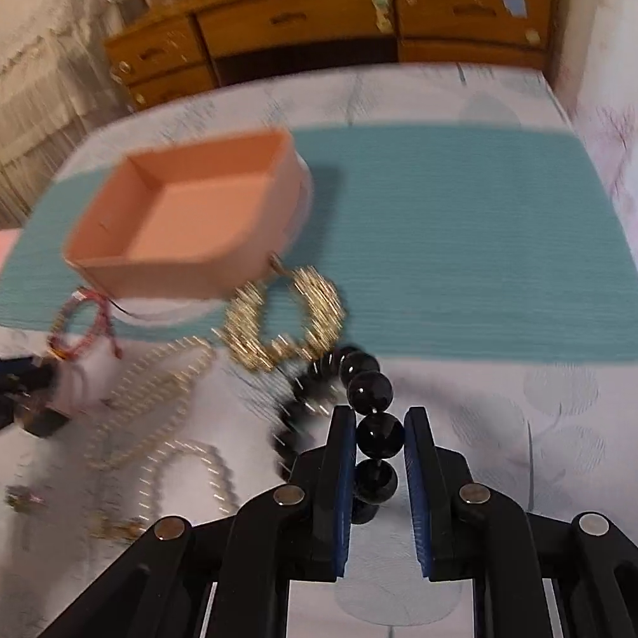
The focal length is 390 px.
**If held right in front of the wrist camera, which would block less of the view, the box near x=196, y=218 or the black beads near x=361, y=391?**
the black beads

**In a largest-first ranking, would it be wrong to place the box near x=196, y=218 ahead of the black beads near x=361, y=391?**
no

